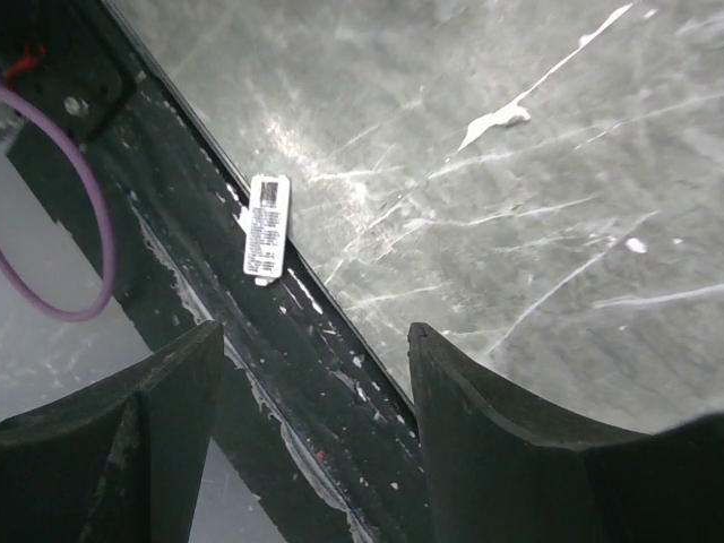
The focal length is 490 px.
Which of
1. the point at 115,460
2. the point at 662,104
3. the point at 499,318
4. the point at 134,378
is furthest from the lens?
the point at 499,318

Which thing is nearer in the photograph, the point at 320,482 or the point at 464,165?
the point at 464,165

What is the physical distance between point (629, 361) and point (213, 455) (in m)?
0.247

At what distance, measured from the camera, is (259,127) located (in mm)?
272

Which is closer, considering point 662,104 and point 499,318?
point 662,104

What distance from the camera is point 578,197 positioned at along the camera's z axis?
229mm

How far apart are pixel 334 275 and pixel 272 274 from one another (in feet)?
0.116

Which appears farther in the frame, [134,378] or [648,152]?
[648,152]

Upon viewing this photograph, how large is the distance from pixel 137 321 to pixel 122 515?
0.263 metres

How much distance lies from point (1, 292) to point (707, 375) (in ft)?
1.469

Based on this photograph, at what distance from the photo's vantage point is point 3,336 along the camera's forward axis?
363 mm

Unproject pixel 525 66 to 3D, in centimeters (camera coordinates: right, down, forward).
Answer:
(7.4, -9.3, 22.6)

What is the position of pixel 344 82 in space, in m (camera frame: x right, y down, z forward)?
(-0.010, -0.098, 0.253)

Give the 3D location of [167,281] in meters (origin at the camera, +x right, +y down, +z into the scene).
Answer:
(-0.123, 0.006, 0.303)

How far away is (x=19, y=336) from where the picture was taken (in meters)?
0.356

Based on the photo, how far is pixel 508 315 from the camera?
9.71 inches

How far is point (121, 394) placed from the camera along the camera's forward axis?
86mm

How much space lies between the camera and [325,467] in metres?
0.289

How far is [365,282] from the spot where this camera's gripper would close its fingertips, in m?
0.120

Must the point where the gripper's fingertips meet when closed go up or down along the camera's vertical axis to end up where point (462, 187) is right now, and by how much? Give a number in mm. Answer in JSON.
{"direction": "up", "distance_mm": 59}

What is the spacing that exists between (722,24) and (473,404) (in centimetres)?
21.0

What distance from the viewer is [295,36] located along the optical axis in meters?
0.257

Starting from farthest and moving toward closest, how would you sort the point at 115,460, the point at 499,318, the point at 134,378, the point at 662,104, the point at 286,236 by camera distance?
1. the point at 286,236
2. the point at 499,318
3. the point at 662,104
4. the point at 134,378
5. the point at 115,460

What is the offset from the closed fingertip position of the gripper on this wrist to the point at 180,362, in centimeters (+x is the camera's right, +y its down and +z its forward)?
(-2.5, 0.2, -4.4)

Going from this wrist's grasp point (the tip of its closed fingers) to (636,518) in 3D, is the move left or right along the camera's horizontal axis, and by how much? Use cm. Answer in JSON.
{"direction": "right", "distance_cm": 3.9}

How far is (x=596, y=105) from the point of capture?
0.723ft

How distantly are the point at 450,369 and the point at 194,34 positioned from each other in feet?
0.855
